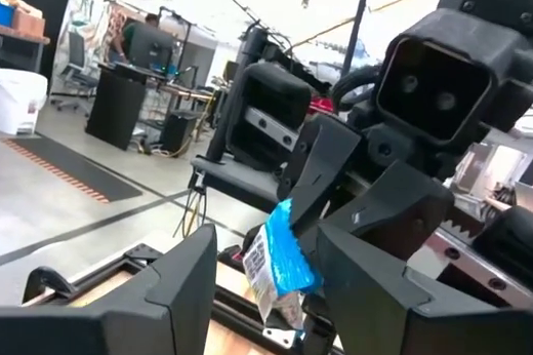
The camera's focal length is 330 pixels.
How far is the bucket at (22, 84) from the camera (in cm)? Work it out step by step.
Real size ≈ 64.1 cm
Opposite edges: (21, 71), (21, 133)
Apparent size = 133 − 71 = 62 px
Distance from the camera = focal length × real size ÷ apparent size = 330 × 64.1 ÷ 62 = 341.2 cm
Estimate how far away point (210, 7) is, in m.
4.703
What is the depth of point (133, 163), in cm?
382.9
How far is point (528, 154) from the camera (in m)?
3.847
